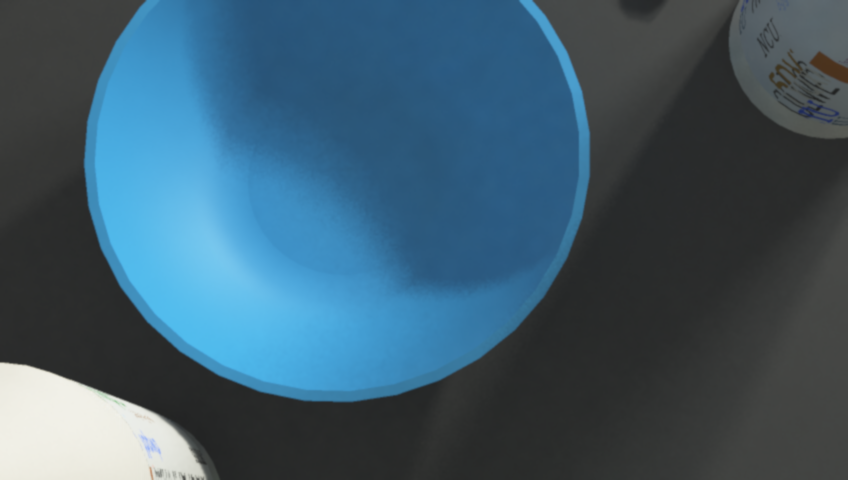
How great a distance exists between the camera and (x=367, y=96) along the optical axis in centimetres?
42.8

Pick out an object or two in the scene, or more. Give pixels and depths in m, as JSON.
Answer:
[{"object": "bowl", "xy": [337, 183], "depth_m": 0.422}]

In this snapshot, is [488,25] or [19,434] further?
[488,25]

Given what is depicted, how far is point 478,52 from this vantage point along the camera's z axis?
1.365 feet

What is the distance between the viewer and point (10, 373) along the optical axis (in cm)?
28.3

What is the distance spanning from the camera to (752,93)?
0.428 meters

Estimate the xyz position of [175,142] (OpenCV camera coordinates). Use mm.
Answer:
(-77, -30, 414)

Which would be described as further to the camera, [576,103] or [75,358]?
[75,358]

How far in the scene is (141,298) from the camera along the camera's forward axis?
1.239 feet

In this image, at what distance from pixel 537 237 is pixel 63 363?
0.500ft

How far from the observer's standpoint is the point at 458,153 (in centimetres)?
42.4

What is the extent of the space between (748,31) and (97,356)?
0.740 ft

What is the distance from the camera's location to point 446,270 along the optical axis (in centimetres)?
41.3

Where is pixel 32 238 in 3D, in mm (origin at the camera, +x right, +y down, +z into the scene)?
(-124, 0, 423)

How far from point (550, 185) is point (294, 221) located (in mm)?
82

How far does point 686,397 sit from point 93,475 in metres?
0.205

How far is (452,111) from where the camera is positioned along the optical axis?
426mm

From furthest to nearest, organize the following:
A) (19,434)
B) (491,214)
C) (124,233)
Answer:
(491,214) → (124,233) → (19,434)
